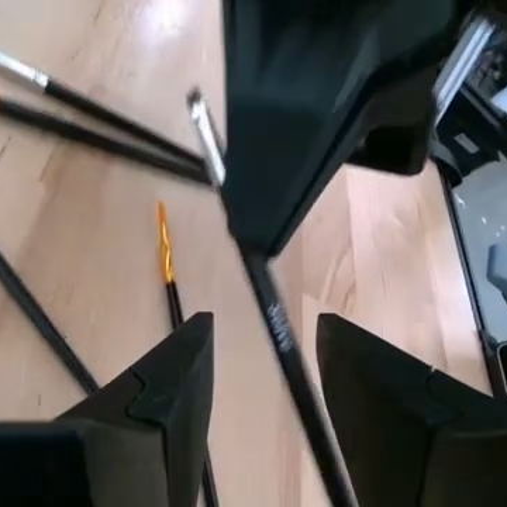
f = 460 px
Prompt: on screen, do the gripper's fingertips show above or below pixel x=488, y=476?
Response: Above.

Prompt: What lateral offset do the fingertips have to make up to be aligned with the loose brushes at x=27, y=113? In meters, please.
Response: Left by 0.092 m.

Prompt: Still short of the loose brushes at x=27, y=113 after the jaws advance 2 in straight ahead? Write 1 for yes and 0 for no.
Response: 1

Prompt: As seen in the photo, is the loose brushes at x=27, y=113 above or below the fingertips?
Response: Above.

